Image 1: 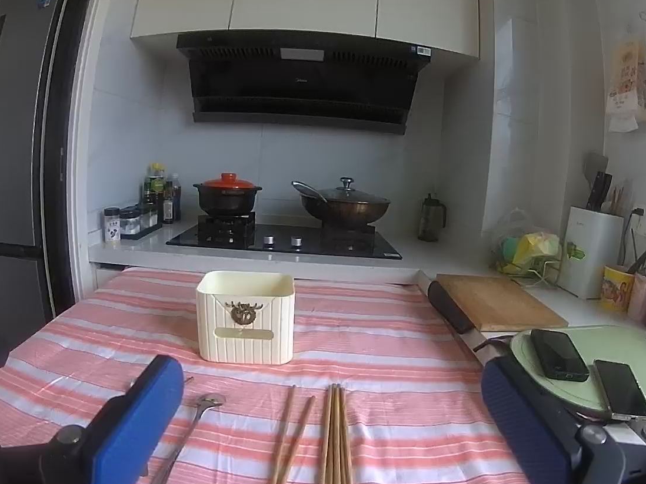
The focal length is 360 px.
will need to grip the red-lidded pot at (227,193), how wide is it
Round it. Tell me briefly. 21 cm
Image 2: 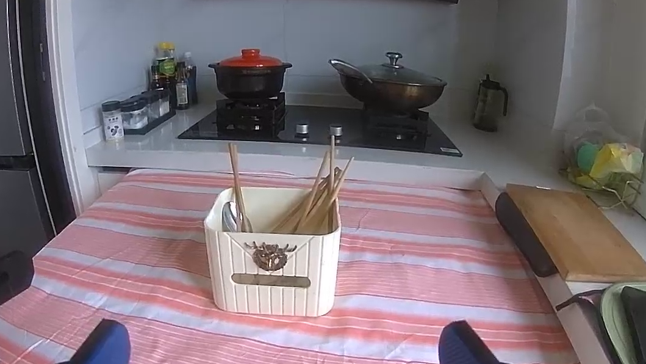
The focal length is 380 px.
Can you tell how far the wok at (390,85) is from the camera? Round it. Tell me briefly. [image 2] Maybe 91 cm.
